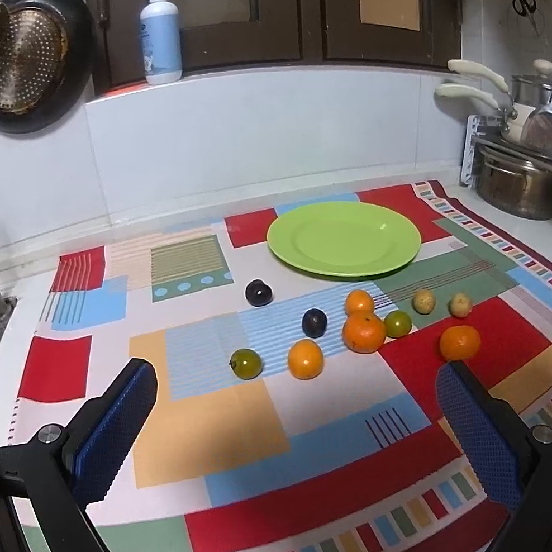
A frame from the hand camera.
If this photo were flipped horizontally, left to right, would the green fruit located at (245, 363) be on the right or left side of the small orange located at (363, 328)?
[A] right [B] left
A
Viewing this photo upside down, on which side of the small orange located at (363, 328) does the green fruit located at (245, 363) appear: right or left?
[A] left [B] right
B
